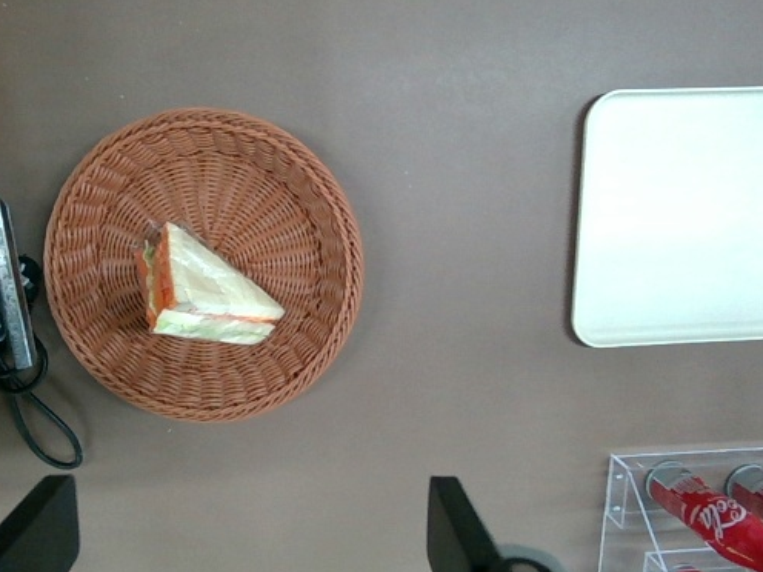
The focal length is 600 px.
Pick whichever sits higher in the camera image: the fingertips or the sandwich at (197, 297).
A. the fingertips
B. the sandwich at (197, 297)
B
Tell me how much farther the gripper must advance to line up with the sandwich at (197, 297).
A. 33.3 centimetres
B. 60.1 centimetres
A
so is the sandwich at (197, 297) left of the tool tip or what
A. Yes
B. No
A
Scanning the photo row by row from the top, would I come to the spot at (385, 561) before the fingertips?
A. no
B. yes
A
